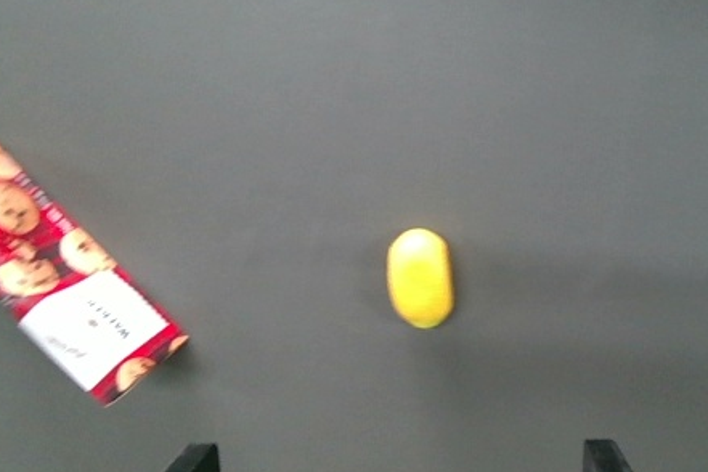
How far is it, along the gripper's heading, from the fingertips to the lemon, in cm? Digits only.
34.6
